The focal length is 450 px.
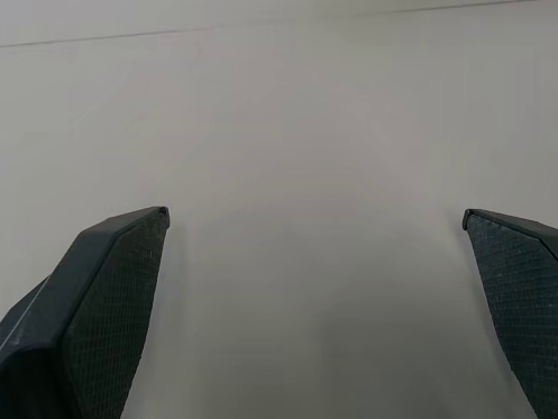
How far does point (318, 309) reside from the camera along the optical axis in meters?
0.10

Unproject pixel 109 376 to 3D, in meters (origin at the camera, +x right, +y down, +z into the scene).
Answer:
(-0.026, 0.026, 0.070)

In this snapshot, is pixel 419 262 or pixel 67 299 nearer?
pixel 67 299

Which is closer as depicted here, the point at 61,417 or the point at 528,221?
the point at 61,417

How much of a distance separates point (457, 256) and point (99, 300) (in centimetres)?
8.0

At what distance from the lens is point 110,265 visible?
0.07 meters

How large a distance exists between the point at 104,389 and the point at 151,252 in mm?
28

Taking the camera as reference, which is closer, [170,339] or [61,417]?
[61,417]

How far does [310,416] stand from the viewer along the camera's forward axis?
0.08 m

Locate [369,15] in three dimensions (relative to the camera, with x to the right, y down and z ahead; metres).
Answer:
(0.042, -0.090, 0.200)

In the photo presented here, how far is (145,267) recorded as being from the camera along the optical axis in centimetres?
8.5

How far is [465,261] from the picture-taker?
0.10 metres

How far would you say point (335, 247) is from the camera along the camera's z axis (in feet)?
0.35

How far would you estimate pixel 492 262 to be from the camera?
8.8 centimetres

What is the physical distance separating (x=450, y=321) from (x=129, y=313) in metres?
0.07

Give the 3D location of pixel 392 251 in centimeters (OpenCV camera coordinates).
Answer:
(2.7, 1.0, 10.7)

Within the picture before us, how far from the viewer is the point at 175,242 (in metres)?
0.11

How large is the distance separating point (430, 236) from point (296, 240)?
33mm

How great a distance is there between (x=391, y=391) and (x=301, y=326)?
0.02 m

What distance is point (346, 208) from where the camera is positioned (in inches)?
4.58
